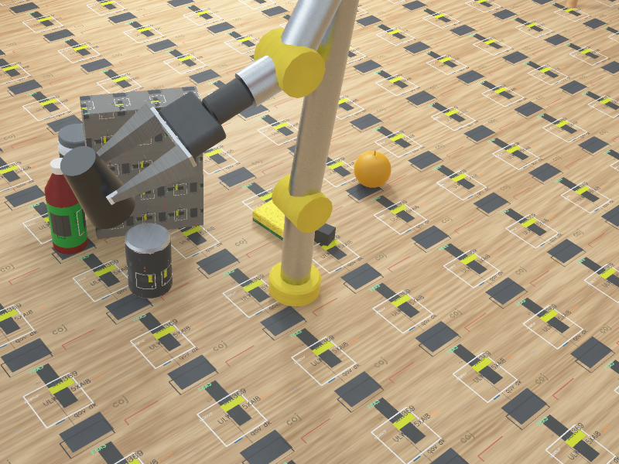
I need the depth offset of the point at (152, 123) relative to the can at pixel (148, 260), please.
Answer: -0.24 m
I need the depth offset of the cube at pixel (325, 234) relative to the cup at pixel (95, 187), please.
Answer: 0.49 m
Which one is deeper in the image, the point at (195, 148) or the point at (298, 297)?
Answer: the point at (298, 297)
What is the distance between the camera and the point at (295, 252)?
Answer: 1.36 m
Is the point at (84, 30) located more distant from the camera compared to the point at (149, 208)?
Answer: yes
